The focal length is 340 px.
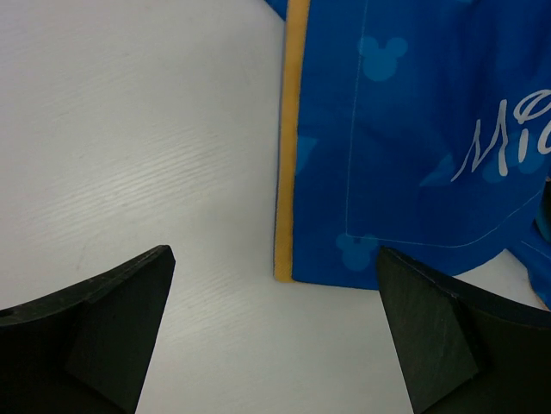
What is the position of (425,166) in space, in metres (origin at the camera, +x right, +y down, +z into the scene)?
(0.120, -0.031, 0.265)

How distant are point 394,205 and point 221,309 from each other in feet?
0.542

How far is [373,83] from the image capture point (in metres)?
0.254

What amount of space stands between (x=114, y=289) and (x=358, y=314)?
0.782 ft

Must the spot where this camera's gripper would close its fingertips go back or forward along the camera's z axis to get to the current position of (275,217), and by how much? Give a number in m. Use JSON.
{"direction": "forward", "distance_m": 0.127}

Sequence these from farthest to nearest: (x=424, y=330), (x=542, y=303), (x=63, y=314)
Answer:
1. (x=542, y=303)
2. (x=424, y=330)
3. (x=63, y=314)

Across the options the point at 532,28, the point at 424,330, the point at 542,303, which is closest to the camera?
the point at 424,330

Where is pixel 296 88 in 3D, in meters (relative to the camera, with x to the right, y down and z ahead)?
(0.019, -0.091, 0.263)

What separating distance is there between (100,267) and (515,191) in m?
0.307

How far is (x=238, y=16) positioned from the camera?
0.259m

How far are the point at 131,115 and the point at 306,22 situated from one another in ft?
0.491

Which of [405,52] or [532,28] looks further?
[405,52]

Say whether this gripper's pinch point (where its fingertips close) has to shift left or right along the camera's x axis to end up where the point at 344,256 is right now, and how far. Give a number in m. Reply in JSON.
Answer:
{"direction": "right", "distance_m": 0.059}

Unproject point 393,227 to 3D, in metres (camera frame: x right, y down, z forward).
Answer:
(0.101, 0.018, 0.281)

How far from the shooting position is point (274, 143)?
271 mm

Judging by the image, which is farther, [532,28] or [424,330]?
[532,28]

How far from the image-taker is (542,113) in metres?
0.199

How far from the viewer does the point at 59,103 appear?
251 millimetres

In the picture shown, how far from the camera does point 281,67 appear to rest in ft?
0.873

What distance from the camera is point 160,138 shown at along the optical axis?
261 millimetres

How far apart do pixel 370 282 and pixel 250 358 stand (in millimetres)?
119

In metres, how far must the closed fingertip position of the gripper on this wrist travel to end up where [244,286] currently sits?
0.139

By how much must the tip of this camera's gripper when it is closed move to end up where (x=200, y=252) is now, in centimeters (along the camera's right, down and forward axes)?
(-5.8, 1.7, 12.3)

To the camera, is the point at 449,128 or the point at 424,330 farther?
the point at 449,128

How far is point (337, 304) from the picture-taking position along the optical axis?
288 millimetres

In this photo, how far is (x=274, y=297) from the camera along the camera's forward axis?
0.282 metres

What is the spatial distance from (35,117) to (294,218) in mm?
210
